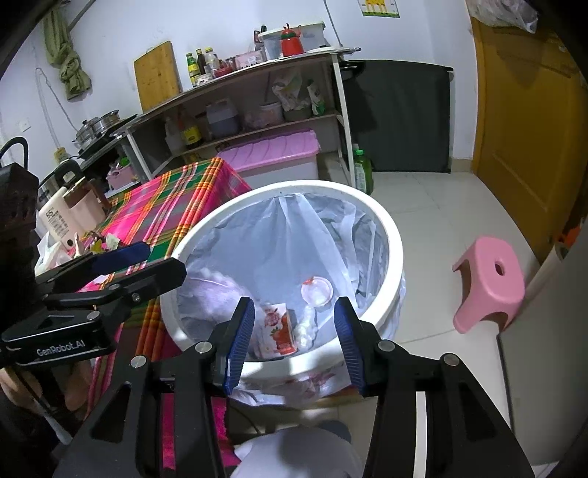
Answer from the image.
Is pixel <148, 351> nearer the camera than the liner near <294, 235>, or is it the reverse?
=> Pixel <148, 351> is nearer.
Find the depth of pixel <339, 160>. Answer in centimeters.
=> The depth is 135.6cm.
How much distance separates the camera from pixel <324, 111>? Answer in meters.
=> Maybe 1.039m.
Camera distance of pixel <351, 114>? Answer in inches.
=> Pixel <351, 114> sits about 40.6in away.
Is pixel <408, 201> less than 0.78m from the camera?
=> Nope
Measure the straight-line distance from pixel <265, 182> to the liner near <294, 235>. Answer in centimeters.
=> They're about 69.4cm apart.
